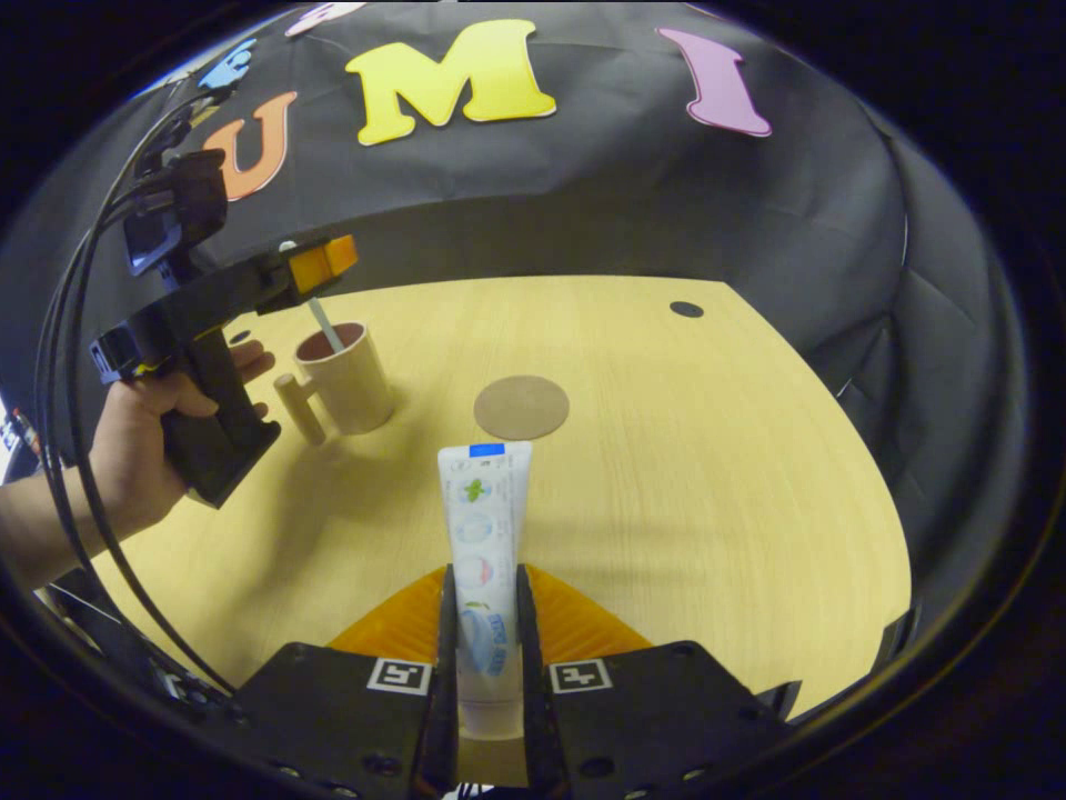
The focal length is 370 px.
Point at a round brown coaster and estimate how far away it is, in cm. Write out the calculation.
Location: (522, 403)
Opposite edges: (474, 408), (567, 408)
Size in pixels = 567 - 474 = 93 px
True size ≈ 9.0 cm
Distance = focal length * true size / size in pixels = 370 * 9.0 / 93 = 35.8 cm
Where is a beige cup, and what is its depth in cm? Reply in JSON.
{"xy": [344, 381], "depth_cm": 30.1}
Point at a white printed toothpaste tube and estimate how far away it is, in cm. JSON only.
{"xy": [483, 468], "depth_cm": 14.0}
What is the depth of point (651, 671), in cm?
6.0
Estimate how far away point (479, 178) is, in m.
0.459
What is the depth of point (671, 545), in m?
0.223
